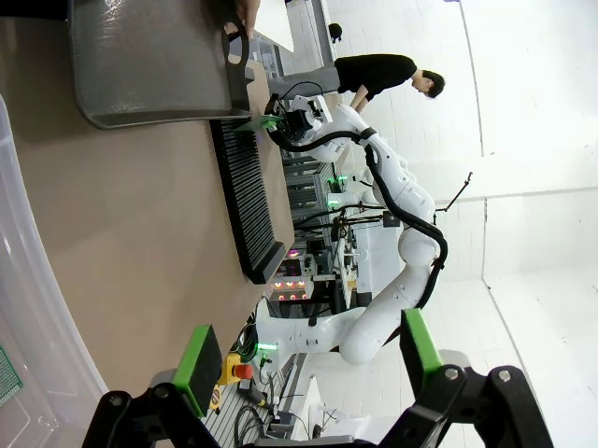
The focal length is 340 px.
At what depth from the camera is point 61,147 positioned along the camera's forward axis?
29.6 cm

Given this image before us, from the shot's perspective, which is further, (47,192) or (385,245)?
(385,245)

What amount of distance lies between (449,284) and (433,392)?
5.005 m

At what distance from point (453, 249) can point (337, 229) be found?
8.513 feet

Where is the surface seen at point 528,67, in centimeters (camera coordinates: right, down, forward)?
(295.9, -208.1, 329.9)

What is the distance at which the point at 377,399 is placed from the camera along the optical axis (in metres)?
3.139

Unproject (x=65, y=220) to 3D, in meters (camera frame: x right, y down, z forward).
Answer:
(-0.249, -0.009, 0.303)

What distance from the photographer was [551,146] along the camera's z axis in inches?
140.78

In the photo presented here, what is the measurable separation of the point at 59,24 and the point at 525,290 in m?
5.113

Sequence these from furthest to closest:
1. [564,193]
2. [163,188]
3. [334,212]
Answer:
1. [564,193]
2. [334,212]
3. [163,188]

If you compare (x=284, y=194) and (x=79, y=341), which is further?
(x=284, y=194)

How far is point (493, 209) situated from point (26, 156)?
482.1cm

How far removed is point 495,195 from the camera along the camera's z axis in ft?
13.167

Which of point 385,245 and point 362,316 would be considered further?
point 385,245

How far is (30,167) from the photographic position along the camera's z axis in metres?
0.257

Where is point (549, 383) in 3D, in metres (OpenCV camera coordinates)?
(2.533, 1.559, 2.486)

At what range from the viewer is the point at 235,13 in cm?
53.8

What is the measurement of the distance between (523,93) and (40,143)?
4.787m

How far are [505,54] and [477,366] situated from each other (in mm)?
3759

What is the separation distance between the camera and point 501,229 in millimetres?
4154

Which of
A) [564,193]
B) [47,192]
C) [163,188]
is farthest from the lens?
[564,193]

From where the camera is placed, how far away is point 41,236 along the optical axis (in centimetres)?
27.0

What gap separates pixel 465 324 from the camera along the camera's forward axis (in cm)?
371.0
